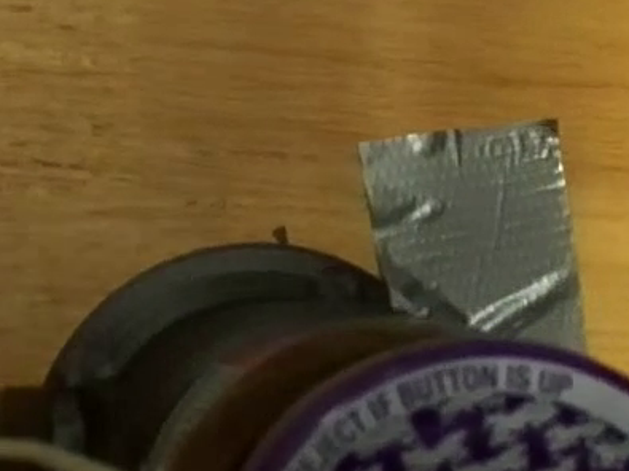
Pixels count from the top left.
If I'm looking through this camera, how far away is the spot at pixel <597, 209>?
It's roughly 11.4 inches from the lens.
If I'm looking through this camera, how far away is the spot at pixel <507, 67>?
It's roughly 11.2 inches from the lens.
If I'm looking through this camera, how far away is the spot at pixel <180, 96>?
It's roughly 10.4 inches from the lens.
